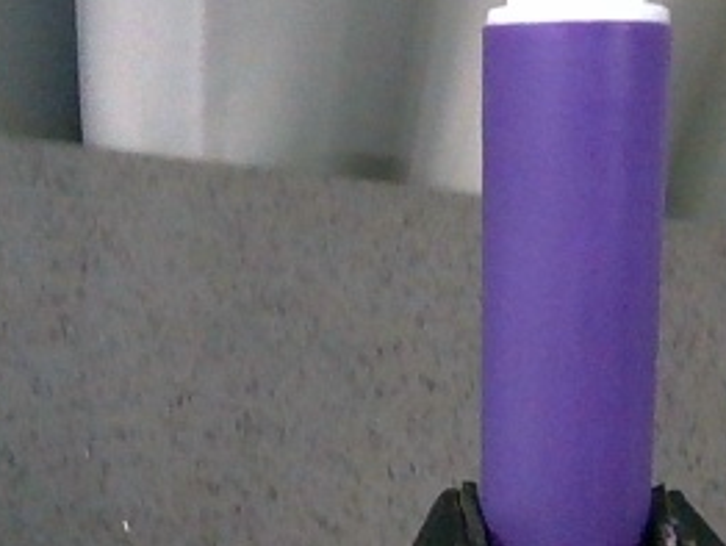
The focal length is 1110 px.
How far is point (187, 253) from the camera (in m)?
0.35
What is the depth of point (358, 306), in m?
0.35
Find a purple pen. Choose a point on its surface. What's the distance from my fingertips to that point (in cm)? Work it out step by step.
Where the fingertips would meet: pixel (548, 535), depth ≈ 10.2 cm
Purple pen: pixel (577, 42), depth ≈ 8.3 cm
Forward = object depth - fingertip depth = 8.3 - 10.2 = -1.9 cm
Right of the fingertips ≈ 0.1 cm
Down from the fingertips ≈ -4.1 cm
Straight-line distance = √(forward² + right² + down²) = √((-1.9)² + 0.1² + (-4.1)²) = 4.5 cm
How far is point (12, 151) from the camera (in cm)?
38.1
